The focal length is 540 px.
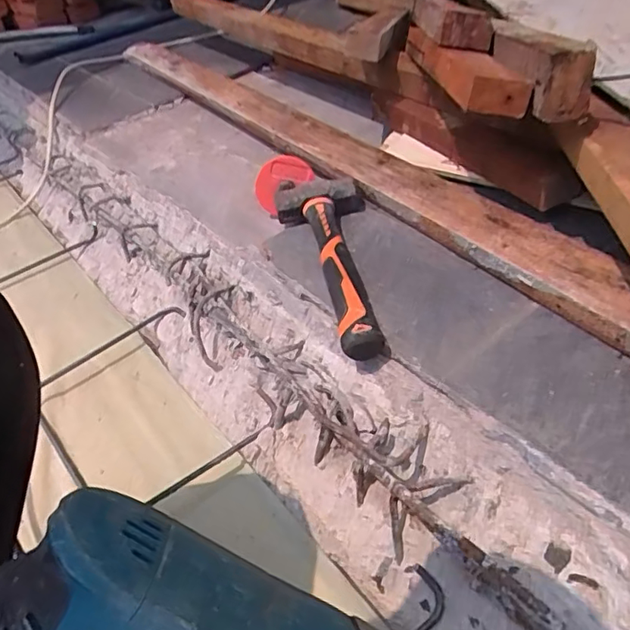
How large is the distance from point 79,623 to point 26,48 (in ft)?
5.185

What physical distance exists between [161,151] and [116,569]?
81.0 centimetres

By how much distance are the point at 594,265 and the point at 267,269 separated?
34.2 cm

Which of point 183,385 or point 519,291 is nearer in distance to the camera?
point 519,291

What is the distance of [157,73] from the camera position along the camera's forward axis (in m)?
1.070

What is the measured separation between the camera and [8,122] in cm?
125.9

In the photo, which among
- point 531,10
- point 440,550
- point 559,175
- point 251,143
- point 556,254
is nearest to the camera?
point 440,550

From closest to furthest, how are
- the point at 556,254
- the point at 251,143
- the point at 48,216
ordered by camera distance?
the point at 556,254, the point at 251,143, the point at 48,216

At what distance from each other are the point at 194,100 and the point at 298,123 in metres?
0.325

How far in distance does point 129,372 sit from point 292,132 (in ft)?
1.321

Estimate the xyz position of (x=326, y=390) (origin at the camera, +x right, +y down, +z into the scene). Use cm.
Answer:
(1.1, 7.3, 52.0)

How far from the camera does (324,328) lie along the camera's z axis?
0.562 meters

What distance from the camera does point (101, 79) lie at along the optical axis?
1.131 meters

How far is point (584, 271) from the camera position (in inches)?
18.42

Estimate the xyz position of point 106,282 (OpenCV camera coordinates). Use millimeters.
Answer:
(-331, -52, 852)

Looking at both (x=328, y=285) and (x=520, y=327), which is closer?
(x=520, y=327)

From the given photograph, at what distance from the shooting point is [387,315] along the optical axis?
20.98 inches

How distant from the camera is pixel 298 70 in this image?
100.2 centimetres

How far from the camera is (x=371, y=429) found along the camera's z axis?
1.611 feet

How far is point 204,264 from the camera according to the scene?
0.723 m

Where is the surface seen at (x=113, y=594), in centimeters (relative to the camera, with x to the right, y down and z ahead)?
(-6.6, 9.2, 17.6)

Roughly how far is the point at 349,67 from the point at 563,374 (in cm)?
57.1

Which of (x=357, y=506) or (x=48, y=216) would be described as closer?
(x=357, y=506)
